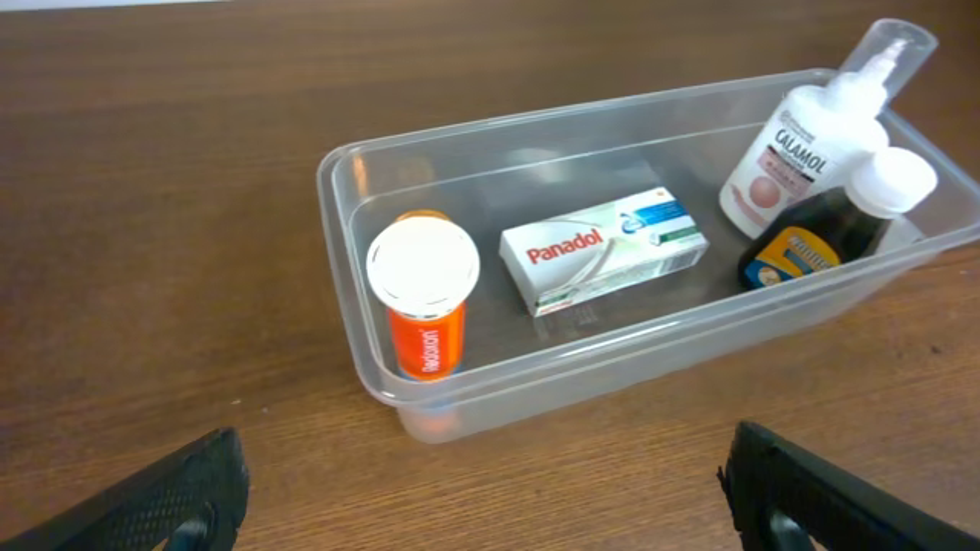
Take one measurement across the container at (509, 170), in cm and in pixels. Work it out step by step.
Physical size ≈ 15.5 cm
Edge pixels: (622, 99), (689, 366)
Size in the image = sqrt((689 - 622)^2 + (366 - 99)^2) = 275 px
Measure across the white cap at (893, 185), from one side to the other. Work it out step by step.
Physical size ≈ 2.9 cm
Edge pixels: (867, 160), (913, 205)
Size in the image = sqrt((913 - 867)^2 + (205 - 160)^2) = 64 px
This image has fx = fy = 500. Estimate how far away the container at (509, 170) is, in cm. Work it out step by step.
Depth = focal length * physical size / size in the image = 500 * 15.5 / 275 = 28.2 cm
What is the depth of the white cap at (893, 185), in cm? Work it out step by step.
Depth = focal length * physical size / size in the image = 500 * 2.9 / 64 = 22.7 cm
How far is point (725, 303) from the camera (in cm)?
20.3
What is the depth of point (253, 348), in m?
0.280
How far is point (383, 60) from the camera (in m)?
0.440
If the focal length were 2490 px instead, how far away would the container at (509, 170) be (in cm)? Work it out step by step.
Depth = focal length * physical size / size in the image = 2490 * 15.5 / 275 = 140.3 cm
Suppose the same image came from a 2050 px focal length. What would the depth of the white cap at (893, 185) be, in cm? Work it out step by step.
Depth = focal length * physical size / size in the image = 2050 * 2.9 / 64 = 92.9 cm
